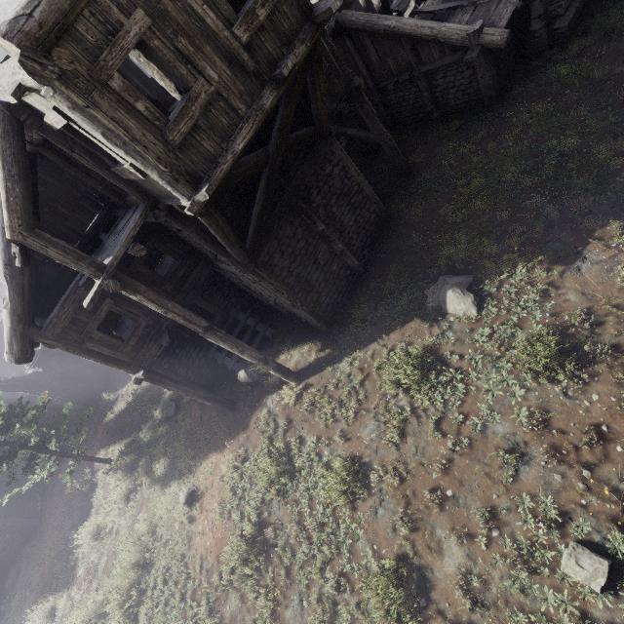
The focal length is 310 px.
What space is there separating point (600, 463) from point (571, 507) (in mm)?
961

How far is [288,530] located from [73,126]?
1097 centimetres

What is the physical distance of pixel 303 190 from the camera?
9.92m

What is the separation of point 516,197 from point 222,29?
8989mm

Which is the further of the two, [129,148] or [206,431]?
[206,431]

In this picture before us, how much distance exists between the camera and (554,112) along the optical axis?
10.2 meters

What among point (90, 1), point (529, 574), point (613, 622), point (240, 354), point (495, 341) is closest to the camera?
point (90, 1)

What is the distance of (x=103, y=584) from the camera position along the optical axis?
12.9 m

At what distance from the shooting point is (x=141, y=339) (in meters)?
10.5

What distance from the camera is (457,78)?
1236cm

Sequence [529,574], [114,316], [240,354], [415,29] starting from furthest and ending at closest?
[114,316]
[415,29]
[240,354]
[529,574]

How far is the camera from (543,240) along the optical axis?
823 centimetres

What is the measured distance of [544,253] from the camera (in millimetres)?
8023

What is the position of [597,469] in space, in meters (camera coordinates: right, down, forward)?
(5.24, 2.89, 5.73)

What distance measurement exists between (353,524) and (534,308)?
716 cm

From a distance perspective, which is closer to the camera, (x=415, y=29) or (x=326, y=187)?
(x=326, y=187)

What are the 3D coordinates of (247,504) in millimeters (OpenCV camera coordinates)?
(-2218, 6587, 10672)

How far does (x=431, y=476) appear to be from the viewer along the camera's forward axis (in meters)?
7.52

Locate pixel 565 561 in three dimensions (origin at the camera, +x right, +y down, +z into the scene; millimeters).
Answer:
(4337, 4254, 5328)

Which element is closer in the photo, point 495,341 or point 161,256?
point 495,341

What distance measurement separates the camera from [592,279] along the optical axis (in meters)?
7.28

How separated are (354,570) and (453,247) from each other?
9.47 m

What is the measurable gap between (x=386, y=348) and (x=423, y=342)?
1.22m
